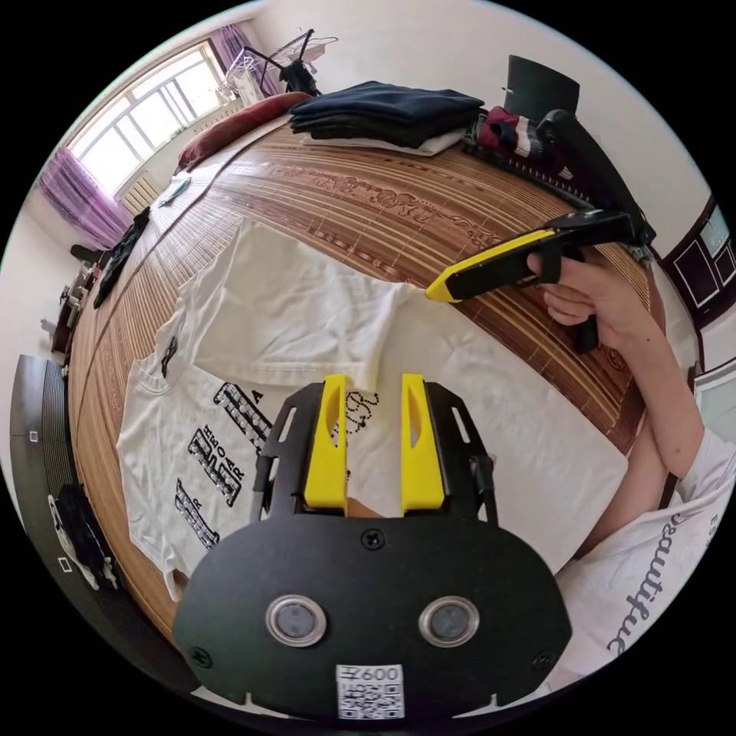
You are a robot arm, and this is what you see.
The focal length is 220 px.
**Question:** How far do you reckon the point at 381,359 is from the point at 402,284 (mm)?
**Answer:** 101 mm.

**Question:** Please compute the straight-line distance between the point at 215,290 and the point at 282,199. Answer in mm.
**Answer:** 230 mm.

**Question:** Of the two, the point at 215,290 and the point at 257,437, which one is farther back?
**Answer:** The point at 215,290.

